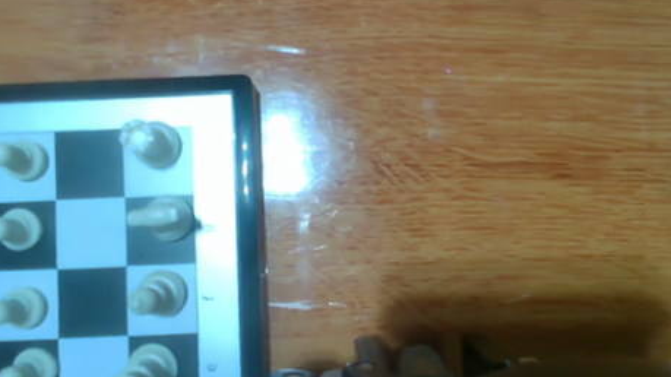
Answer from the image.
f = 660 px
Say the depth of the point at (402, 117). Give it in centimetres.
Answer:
23.3
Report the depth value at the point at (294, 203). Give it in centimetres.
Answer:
23.0
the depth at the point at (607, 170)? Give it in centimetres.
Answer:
23.2
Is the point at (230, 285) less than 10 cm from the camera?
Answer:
No.
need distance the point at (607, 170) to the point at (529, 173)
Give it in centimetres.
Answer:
2.6
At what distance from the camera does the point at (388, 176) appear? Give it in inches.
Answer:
9.1
